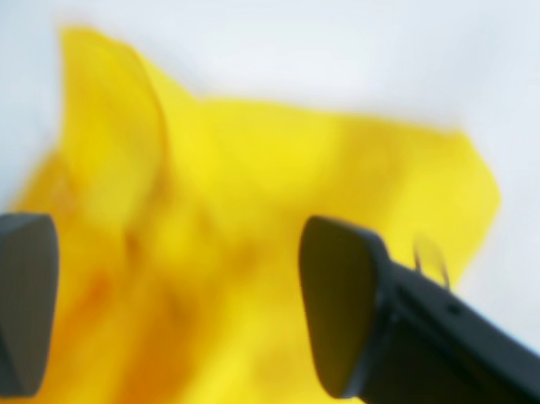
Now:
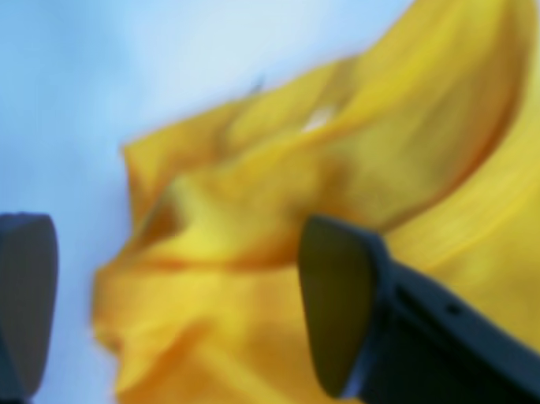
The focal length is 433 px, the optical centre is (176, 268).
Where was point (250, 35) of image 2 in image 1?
[42, 94]
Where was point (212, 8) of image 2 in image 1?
[12, 78]
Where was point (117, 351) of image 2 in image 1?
out of view
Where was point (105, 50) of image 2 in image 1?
out of view
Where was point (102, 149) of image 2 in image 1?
out of view
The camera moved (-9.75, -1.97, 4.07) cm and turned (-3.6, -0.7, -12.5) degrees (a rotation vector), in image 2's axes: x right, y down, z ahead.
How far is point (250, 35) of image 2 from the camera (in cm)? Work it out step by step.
Match in image 1: (42, 94)
Lens distortion: small
Corrected for the turn = (42, 94) rotated by (3.6, 0.7, 12.5) degrees = (89, 37)
Parallax in x = 89 - 250 = -161 px
Pixels from centre = 89 - 176 = -87 px
Depth = (focal length * move right - pixels from centre * move ahead) / parallax = (433 * (-9.75) - (-87) * 4.07) / (-161) = (-4221.75 - (-354.09)) / (-161) = -3867.66 / (-161) = 24.0 cm
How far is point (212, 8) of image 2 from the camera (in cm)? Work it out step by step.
Match in image 1: (12, 78)
Lens distortion: small
Corrected for the turn = (12, 78) rotated by (3.6, 0.7, 12.5) degrees = (62, 14)
Parallax in x = 62 - 212 = -150 px
Pixels from centre = 62 - 176 = -114 px
Depth = (focal length * move right - pixels from centre * move ahead) / parallax = (433 * (-9.75) - (-114) * 4.07) / (-150) = (-4221.75 - (-463.98)) / (-150) = -3757.77 / (-150) = 25.1 cm
